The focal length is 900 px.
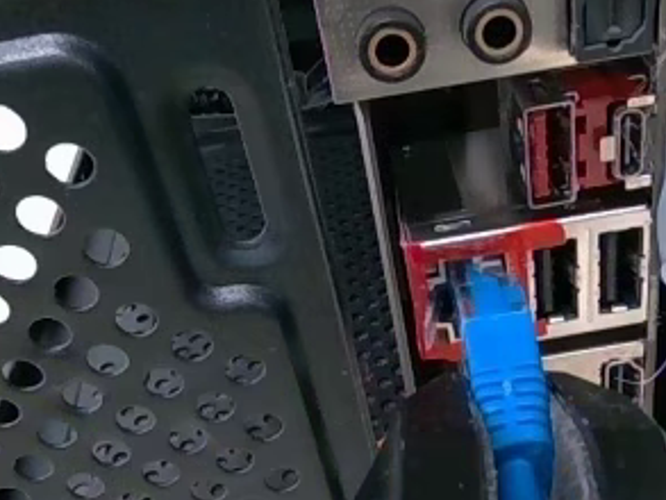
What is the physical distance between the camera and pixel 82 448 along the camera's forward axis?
0.123m

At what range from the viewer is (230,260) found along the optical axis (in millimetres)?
109

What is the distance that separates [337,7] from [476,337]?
1.51 inches

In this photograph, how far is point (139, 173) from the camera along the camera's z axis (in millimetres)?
102

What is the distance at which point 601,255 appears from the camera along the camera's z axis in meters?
0.119

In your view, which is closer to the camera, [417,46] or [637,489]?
[637,489]

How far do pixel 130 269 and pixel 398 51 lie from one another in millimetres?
40

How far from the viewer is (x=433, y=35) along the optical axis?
10.0 centimetres

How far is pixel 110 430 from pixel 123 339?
1.5cm

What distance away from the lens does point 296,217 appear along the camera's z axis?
0.106 meters

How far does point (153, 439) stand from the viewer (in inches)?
4.83

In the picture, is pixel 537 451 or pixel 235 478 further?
pixel 235 478

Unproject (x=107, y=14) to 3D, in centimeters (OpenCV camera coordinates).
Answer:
(-2.2, -2.3, 9.3)

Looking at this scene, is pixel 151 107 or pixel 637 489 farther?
pixel 151 107

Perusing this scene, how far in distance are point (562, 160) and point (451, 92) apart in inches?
0.64

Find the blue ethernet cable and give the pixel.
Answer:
(517, 462)

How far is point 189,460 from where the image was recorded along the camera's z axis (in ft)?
0.410

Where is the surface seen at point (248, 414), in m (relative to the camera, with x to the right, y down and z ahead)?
(-0.011, 0.022, 0.121)

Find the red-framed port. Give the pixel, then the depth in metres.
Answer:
(460, 289), 0.115 metres
